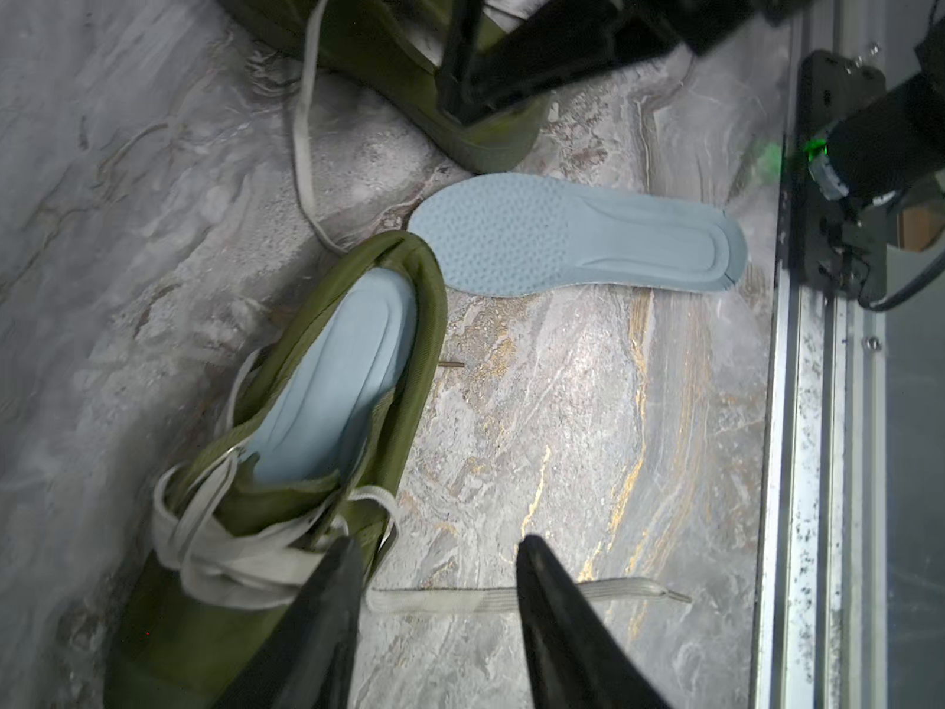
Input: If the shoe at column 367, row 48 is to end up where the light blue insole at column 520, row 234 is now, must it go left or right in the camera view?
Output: right
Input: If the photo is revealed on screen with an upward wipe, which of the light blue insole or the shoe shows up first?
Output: the light blue insole
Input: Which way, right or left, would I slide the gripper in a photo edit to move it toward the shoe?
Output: left
